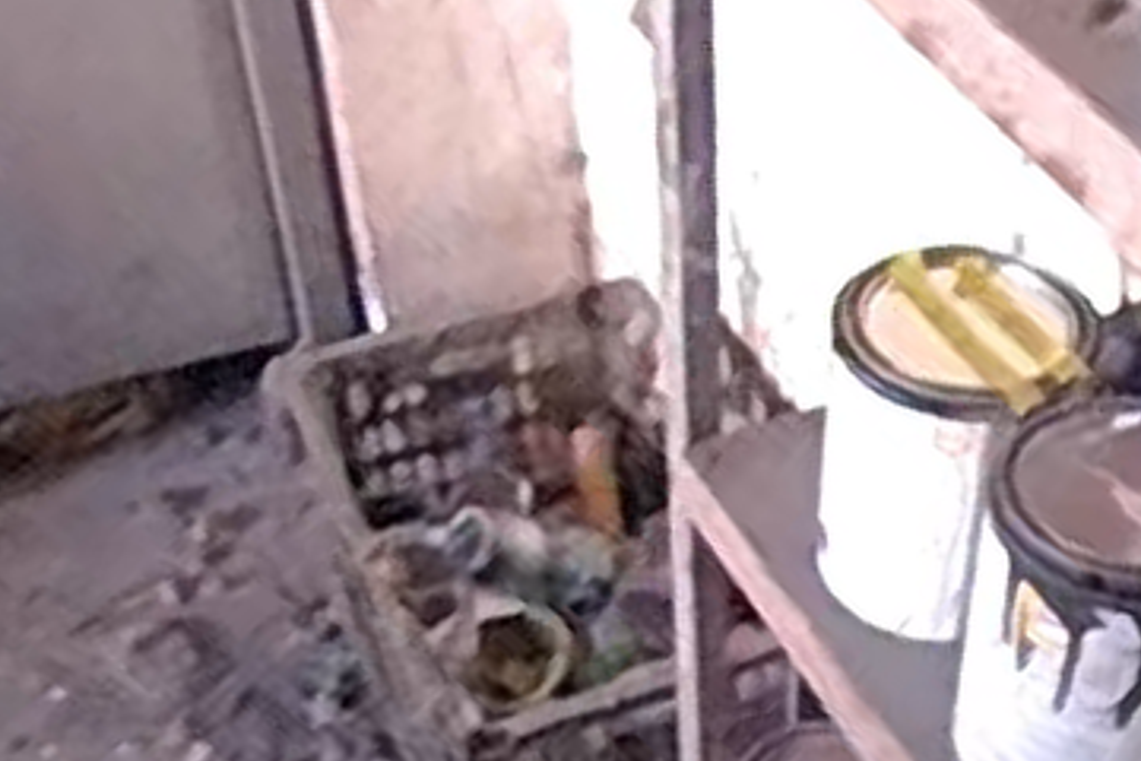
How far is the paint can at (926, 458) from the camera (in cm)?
88.2
